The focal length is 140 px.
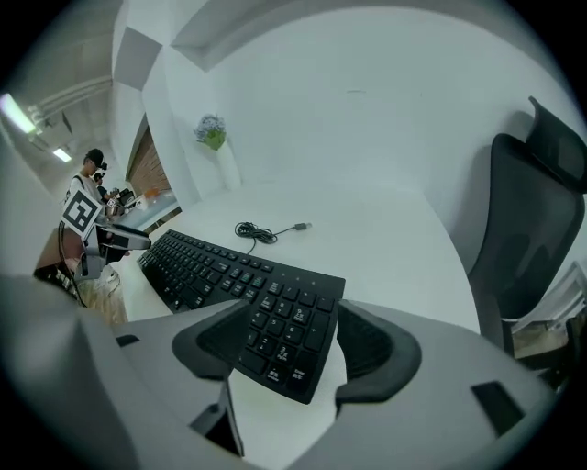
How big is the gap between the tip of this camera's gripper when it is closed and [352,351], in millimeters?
63

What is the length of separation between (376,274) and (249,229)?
0.23 m

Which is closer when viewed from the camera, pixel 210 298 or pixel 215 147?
pixel 210 298

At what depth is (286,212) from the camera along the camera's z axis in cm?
31.4

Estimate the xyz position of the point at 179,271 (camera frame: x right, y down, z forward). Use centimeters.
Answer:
(-18.6, 6.4, 18.4)

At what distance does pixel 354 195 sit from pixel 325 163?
0.498ft

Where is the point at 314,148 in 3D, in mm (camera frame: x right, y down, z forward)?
(65, -264, 397)

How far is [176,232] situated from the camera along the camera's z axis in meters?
0.29

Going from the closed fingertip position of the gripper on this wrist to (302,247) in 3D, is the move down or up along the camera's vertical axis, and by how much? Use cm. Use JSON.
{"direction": "up", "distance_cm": 2.8}

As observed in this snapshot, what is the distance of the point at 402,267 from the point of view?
161 mm

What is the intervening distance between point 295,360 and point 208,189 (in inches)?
26.28

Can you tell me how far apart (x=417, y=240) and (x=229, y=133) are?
0.71m

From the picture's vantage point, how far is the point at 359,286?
0.497ft

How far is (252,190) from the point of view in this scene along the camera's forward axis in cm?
48.1

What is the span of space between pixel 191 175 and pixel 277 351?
644 mm

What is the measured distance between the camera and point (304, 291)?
146 mm

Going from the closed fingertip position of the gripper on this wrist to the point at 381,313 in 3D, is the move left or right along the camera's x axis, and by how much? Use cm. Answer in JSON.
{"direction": "right", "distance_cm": 5.3}

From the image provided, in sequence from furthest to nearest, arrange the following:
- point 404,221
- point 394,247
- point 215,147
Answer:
1. point 215,147
2. point 404,221
3. point 394,247

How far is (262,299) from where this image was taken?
14.2 centimetres

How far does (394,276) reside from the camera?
6.04 inches

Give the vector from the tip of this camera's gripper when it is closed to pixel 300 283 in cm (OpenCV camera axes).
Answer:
(1.5, 0.6, 4.9)

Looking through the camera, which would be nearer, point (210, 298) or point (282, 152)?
point (210, 298)

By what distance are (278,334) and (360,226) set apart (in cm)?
21.7

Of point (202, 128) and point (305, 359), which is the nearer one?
point (305, 359)

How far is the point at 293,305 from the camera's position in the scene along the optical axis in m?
0.13

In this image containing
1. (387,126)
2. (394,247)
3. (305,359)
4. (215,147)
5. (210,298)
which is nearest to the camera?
(305,359)

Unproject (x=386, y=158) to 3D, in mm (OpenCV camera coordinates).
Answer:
(260, -206, 319)
